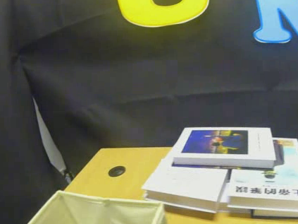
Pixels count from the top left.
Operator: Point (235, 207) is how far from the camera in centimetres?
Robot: 37.7 centimeters
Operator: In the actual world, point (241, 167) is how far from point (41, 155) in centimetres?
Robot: 82.9 centimeters
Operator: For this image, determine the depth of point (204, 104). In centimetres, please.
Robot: 74.6 centimeters
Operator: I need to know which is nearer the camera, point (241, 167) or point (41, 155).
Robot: point (241, 167)
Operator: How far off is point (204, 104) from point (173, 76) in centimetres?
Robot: 14.5 centimeters
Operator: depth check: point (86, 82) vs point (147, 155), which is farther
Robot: point (86, 82)
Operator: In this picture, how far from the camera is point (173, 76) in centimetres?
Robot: 74.6 centimeters
